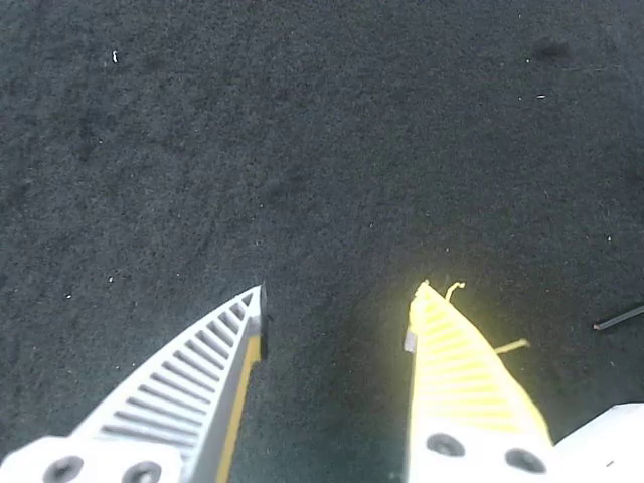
Guess how far the counter at (303, 122) is from the lens.
=> 23.7cm
Between point (537, 56) and the counter at (303, 122), what's the distance?
=> 15.2cm
How far is point (129, 316) away from point (514, 100)?
=> 22.8cm
